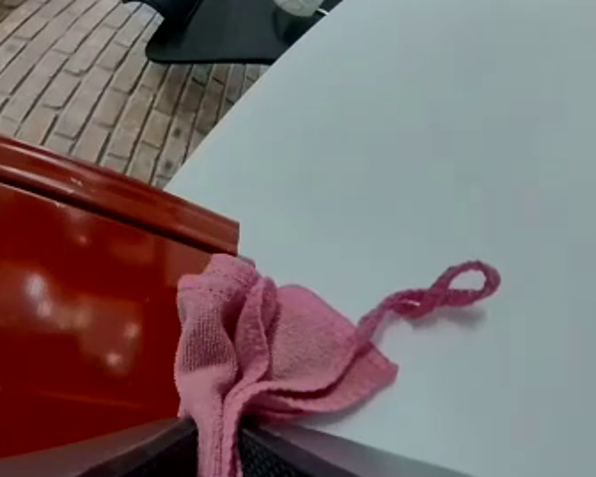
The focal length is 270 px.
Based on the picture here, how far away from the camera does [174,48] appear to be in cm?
53.4

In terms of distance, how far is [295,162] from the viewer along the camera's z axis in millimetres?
179

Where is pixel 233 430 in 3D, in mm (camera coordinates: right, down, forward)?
(-21, 72, 82)

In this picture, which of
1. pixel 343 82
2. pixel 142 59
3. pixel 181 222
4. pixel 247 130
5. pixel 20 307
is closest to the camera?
pixel 20 307

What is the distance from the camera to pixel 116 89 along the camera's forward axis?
1.726ft

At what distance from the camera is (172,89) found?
2.143 feet

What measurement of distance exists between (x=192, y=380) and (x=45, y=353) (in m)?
0.058

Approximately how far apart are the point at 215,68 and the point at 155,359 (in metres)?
0.969

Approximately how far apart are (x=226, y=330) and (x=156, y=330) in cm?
2.9

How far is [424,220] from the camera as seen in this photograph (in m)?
0.108

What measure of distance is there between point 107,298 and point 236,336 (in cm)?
5.5

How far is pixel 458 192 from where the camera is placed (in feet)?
0.336

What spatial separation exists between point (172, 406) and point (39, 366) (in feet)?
0.182

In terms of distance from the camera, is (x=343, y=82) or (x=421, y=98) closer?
(x=421, y=98)

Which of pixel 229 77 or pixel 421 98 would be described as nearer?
pixel 421 98

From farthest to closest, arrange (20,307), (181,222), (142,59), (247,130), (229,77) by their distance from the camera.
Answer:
(229,77) → (142,59) → (247,130) → (181,222) → (20,307)

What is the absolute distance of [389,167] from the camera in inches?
5.03

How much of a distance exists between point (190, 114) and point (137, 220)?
0.690 m

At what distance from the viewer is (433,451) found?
0.235 feet

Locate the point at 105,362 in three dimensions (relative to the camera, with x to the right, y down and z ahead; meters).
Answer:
(-0.069, 0.045, 0.074)

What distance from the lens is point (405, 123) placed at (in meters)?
0.129

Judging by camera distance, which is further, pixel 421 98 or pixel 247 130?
pixel 247 130

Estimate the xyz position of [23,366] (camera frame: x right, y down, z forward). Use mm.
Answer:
(-90, 40, 52)
